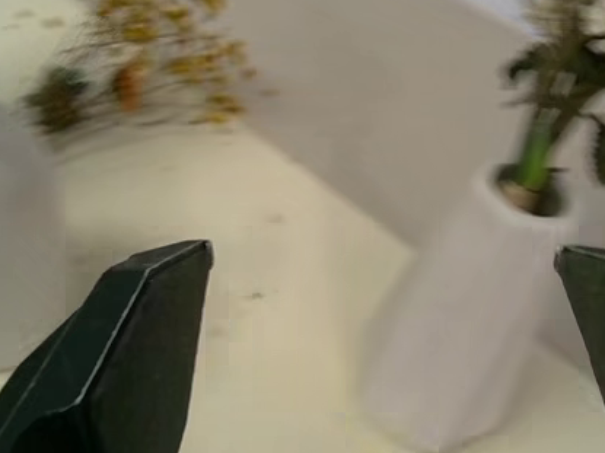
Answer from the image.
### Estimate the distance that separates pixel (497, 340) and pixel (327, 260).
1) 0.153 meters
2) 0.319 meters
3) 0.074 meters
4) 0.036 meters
1

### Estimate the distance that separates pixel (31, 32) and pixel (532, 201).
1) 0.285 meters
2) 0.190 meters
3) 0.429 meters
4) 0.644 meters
3

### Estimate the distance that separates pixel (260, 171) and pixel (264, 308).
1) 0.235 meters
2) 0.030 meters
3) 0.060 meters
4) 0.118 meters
4

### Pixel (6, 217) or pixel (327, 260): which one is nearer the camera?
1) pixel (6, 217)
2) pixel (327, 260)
1

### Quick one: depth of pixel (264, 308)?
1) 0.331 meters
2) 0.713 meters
1

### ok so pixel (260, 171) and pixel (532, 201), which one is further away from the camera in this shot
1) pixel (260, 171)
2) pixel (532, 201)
1

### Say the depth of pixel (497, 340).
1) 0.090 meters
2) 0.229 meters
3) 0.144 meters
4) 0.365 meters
2

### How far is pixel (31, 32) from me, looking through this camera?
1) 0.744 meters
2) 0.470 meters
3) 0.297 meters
2

